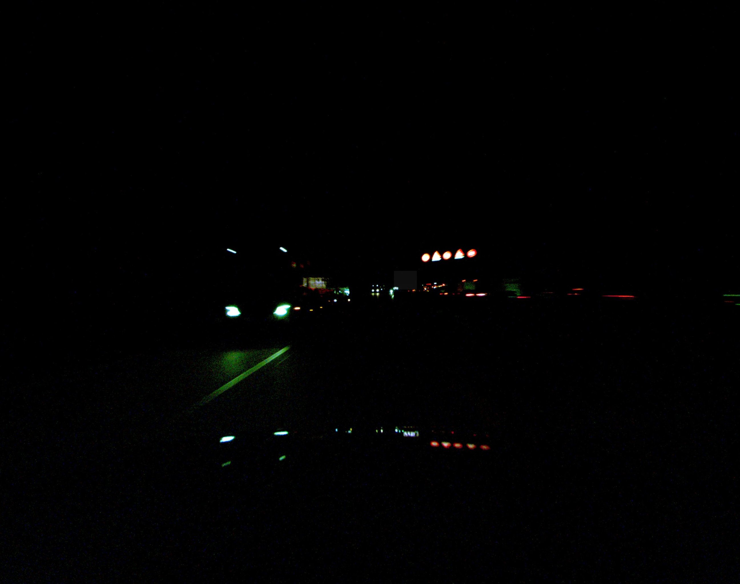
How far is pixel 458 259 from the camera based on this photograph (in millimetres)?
43128

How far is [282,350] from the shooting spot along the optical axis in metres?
7.67

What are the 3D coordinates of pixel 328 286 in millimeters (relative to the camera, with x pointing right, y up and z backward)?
(-2740, 535, -16658)

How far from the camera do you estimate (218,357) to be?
7.02 m

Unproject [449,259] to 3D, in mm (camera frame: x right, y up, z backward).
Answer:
(13123, 5841, -43481)

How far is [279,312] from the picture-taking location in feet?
31.1

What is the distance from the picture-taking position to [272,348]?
8.11m

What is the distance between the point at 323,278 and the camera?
1525cm

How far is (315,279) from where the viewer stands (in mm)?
13263

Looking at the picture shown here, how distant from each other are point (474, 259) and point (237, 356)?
42.2 m

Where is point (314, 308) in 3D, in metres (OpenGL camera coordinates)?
(-2.85, -0.70, -13.10)

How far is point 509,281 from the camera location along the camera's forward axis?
1155 inches

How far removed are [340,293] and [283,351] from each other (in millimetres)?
14277

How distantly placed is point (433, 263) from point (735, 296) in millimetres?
38477

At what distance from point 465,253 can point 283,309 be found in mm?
38617

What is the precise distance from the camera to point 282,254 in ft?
31.7
